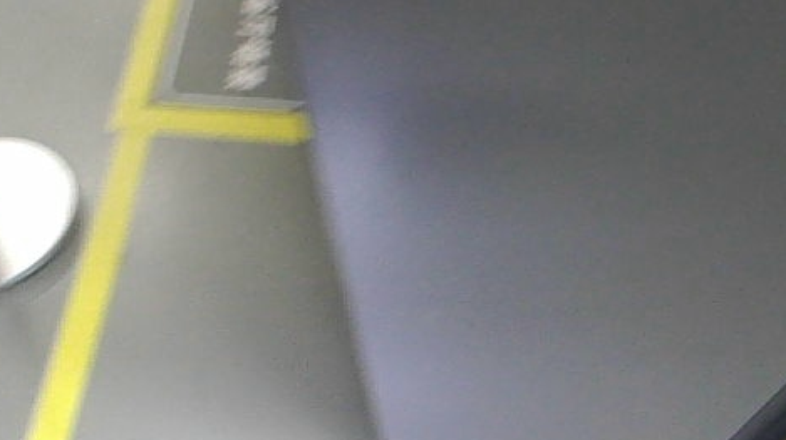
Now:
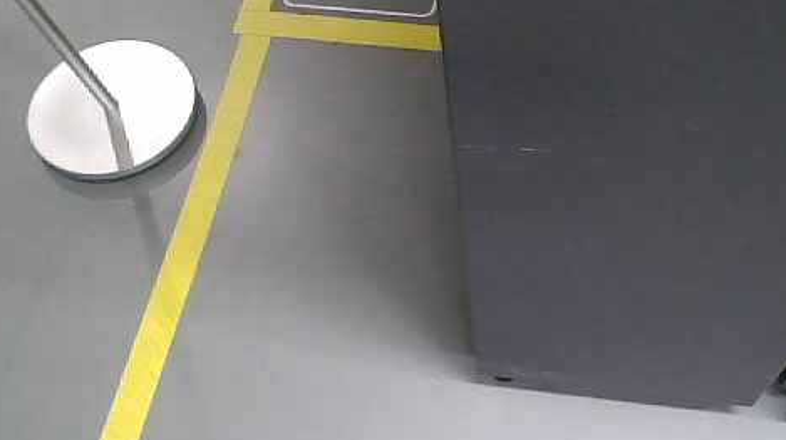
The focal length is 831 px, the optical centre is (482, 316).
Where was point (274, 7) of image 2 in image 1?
[153, 101]
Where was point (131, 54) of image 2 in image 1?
[1, 155]
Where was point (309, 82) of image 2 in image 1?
[196, 179]
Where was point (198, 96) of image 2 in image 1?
[75, 198]
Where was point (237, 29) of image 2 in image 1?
[115, 125]
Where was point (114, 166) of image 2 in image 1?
out of view
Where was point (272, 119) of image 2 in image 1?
[158, 220]
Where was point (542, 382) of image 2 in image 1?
out of view
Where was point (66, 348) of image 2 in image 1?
out of view
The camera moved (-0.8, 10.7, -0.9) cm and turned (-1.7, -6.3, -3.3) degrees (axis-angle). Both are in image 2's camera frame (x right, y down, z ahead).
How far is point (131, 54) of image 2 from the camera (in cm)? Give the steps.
Same point in image 1: (1, 155)
Lens distortion: small
Corrected for the turn = (1, 155) rotated by (1.7, 6.3, 3.3) degrees = (124, 115)
Parallax in y = 115 − 54 = 61 px
Pixels from centre = 115 − 316 = -201 px
Depth = (focal length × move down − pixels from centre × move ahead) / parallax = (831 × 10.7 − (-201) × (-0.9)) / 61 = (8891.7 − 180.9) / 61 = 8710.8 / 61 = 142.8 cm
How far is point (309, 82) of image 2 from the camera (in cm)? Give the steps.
Same point in image 1: (196, 179)
Lens distortion: small
Corrected for the turn = (196, 179) rotated by (1.7, 6.3, 3.3) degrees = (302, 145)
Parallax in y = 145 − 82 = 63 px
Pixels from centre = 145 − 316 = -171 px
Depth = (focal length × move down − pixels from centre × move ahead) / parallax = (831 × 10.7 − (-171) × (-0.9)) / 63 = (8891.7 − 153.9) / 63 = 8737.8 / 63 = 138.7 cm
